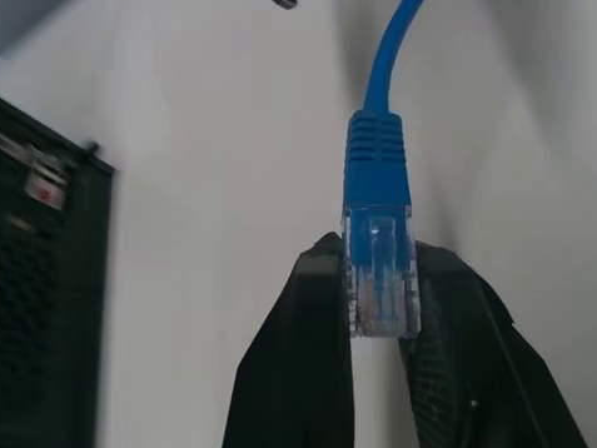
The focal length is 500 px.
Q: distance from camera to the spot at pixel (379, 104)? A rough figure will do.
A: ~10 cm
Q: Which is more close to camera, the spot at pixel (326, 250) or the spot at pixel (577, 228)?
A: the spot at pixel (326, 250)
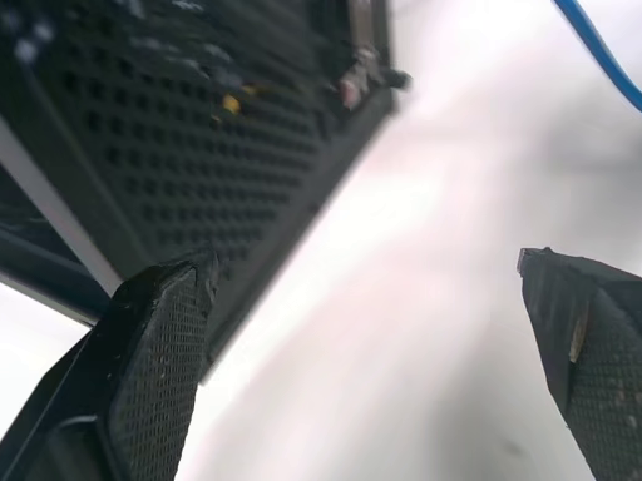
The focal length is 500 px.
Q: distance from camera to the spot at pixel (339, 23)? A rough figure will do.
A: ~22 cm
Q: Which is more close to camera, the spot at pixel (104, 21) or the spot at pixel (278, 82)?
A: the spot at pixel (104, 21)
